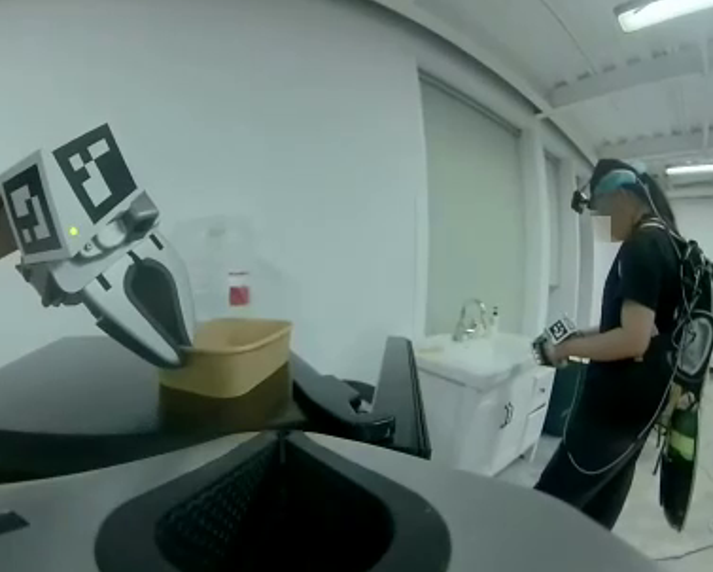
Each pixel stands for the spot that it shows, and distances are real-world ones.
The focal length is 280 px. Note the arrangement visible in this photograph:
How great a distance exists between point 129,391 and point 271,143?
106.4cm

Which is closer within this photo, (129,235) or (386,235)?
(129,235)

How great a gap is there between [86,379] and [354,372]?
1187 mm

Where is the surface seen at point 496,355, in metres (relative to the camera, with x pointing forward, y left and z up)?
(1.363, -0.684, -0.326)

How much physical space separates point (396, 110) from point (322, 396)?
154.3 cm

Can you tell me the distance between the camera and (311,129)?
1116mm

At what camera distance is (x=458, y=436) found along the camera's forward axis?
1096 millimetres

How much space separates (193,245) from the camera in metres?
0.76

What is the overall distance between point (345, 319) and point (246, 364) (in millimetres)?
1030

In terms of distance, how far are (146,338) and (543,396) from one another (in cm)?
193.8

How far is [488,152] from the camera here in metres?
2.08

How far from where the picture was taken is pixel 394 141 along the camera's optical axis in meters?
1.38

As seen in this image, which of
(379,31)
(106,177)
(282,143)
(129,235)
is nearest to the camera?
(106,177)

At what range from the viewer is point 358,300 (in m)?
1.29

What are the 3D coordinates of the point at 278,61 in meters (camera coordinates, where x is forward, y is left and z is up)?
(1.013, 0.284, 0.959)

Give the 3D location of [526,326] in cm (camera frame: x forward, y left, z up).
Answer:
(246.9, -151.9, -34.8)

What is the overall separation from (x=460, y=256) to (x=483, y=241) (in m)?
0.31

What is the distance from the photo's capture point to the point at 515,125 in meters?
2.31

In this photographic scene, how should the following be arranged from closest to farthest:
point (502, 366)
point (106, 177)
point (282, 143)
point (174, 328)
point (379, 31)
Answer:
point (106, 177), point (174, 328), point (282, 143), point (502, 366), point (379, 31)

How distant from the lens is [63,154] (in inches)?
3.87

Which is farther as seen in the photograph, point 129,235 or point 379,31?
point 379,31

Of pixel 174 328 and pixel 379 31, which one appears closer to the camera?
pixel 174 328

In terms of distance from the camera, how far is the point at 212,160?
899mm
